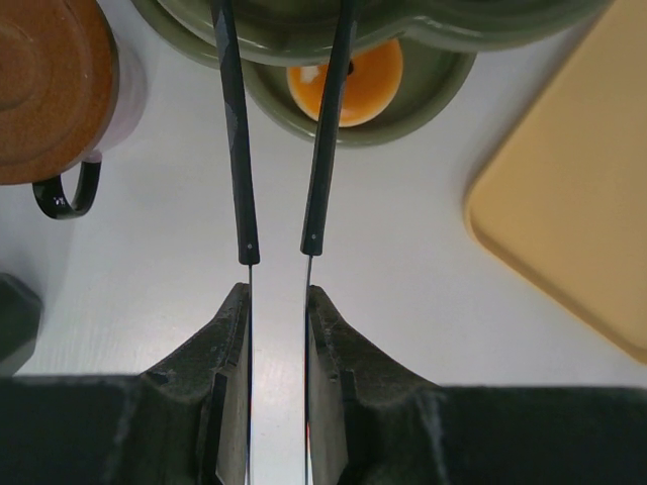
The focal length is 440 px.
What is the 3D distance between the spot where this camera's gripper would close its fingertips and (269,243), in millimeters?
164

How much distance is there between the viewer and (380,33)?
5.65 inches

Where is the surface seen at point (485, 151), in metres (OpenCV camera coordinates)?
(0.114, -0.065, 0.318)

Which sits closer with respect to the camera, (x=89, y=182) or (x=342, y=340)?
(x=342, y=340)

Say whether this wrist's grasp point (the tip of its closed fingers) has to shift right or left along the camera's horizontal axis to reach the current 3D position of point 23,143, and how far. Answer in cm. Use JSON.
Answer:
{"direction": "left", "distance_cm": 12.4}

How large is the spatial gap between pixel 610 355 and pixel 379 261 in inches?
8.06

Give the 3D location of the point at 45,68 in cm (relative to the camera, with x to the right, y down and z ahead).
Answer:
(-12.5, -7.9, 18.5)

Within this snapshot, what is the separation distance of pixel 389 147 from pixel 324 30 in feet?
0.55

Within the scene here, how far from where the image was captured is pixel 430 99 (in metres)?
0.29

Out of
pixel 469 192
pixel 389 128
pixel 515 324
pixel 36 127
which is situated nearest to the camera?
pixel 36 127

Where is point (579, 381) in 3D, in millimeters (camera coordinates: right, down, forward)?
(203, 111, 364)

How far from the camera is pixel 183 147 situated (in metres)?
0.29

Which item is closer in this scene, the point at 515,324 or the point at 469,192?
the point at 469,192

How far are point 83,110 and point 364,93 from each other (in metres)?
0.14

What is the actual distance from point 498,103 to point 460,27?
0.19m

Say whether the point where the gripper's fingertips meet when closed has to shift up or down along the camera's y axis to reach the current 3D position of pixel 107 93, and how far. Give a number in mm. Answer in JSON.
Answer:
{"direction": "up", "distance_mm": 85}

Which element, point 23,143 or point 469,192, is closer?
point 23,143

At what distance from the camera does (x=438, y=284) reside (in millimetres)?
333

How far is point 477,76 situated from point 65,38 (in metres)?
0.25

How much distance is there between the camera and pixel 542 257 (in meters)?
0.34

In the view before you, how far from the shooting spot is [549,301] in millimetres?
347

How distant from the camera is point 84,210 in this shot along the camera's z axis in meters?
0.24

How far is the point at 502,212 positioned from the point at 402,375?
277 millimetres

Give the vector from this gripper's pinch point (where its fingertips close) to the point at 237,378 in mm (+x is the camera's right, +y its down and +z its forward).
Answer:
(0, 6, -76)

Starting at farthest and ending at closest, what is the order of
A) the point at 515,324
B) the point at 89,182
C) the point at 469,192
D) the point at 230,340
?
the point at 515,324, the point at 469,192, the point at 89,182, the point at 230,340

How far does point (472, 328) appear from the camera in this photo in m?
0.34

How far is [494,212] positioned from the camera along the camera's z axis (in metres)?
0.33
